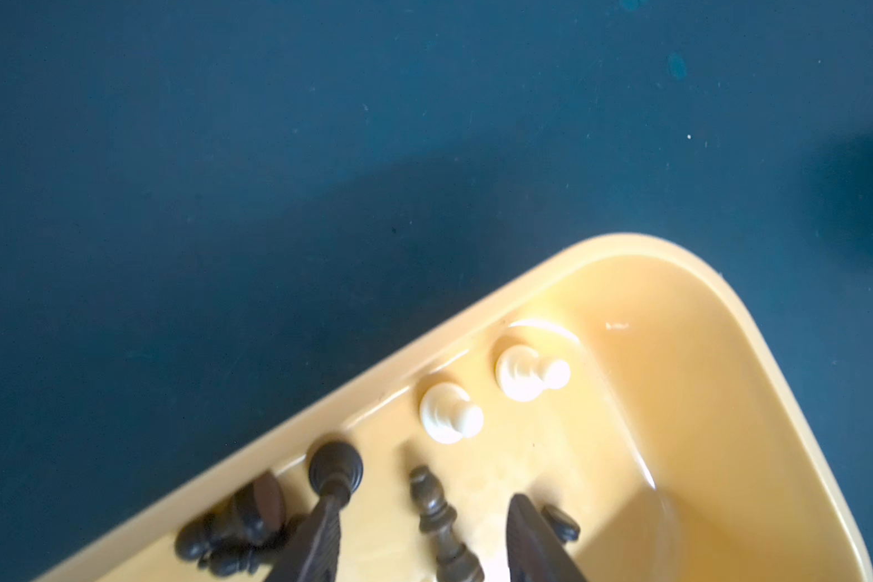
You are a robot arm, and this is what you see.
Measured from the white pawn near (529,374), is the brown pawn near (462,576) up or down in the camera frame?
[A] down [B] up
A
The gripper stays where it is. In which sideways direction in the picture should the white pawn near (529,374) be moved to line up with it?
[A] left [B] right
A
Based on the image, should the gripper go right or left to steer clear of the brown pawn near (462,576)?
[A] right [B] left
B
